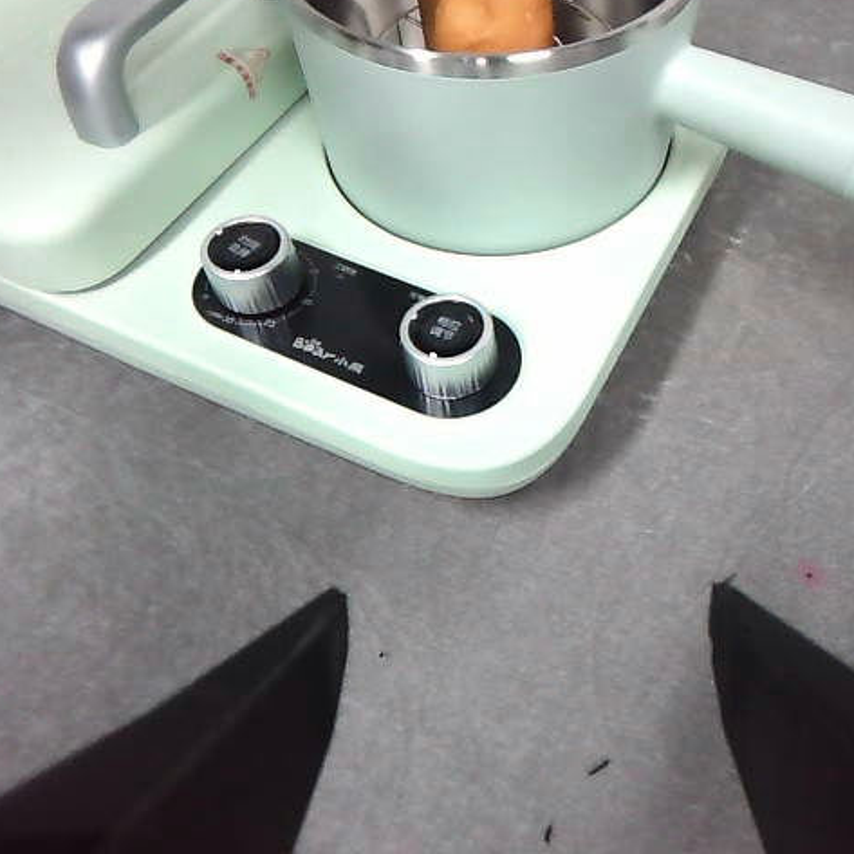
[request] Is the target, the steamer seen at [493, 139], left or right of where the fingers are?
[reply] left
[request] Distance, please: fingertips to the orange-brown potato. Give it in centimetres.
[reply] 23.9 centimeters
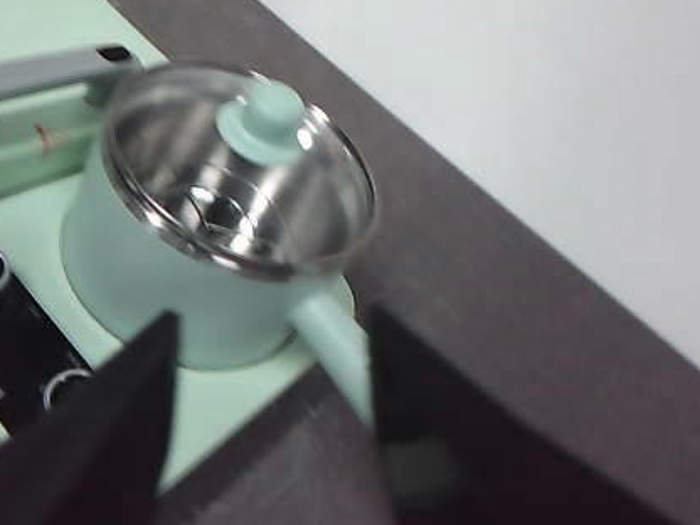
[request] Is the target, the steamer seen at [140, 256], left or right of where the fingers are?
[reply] left
